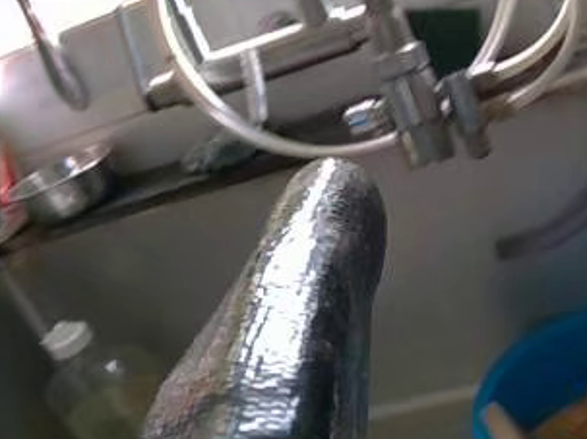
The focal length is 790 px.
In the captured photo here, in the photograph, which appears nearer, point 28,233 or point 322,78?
point 322,78

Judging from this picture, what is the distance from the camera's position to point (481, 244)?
52.3 centimetres

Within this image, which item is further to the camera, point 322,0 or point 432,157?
point 322,0

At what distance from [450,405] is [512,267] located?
0.129 meters

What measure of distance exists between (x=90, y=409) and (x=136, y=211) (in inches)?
6.15

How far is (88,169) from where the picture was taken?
601 mm

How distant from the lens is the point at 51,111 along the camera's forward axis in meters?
0.656

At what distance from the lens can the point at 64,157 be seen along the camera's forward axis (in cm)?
67.5

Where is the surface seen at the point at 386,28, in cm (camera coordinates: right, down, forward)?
(4.0, -8.4, 32.7)

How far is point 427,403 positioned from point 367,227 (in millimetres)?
538

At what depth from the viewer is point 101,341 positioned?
658mm

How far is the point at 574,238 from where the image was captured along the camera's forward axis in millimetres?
500

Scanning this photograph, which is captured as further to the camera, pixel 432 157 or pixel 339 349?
pixel 432 157

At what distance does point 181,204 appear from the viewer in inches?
22.55

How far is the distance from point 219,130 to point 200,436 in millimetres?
548

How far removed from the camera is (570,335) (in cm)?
51.6

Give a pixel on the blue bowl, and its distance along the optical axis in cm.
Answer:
[568,420], 49.7 cm

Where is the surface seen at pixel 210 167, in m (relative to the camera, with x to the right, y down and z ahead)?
(-0.059, -0.039, 0.564)
